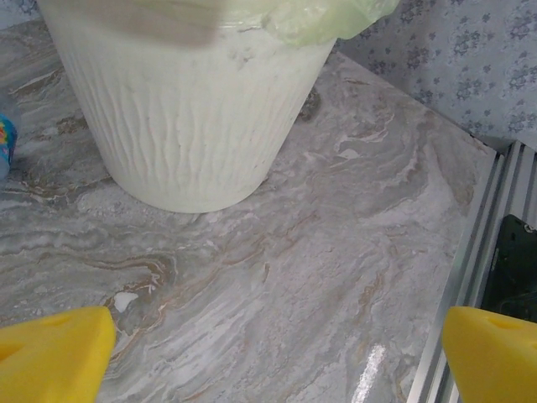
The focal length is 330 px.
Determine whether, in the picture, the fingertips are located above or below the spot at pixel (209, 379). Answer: above
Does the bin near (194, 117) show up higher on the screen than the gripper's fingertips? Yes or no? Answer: yes
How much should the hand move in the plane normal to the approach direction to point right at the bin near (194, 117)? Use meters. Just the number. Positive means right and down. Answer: -0.061, -0.023
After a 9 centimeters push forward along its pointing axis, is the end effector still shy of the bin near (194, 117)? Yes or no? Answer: yes
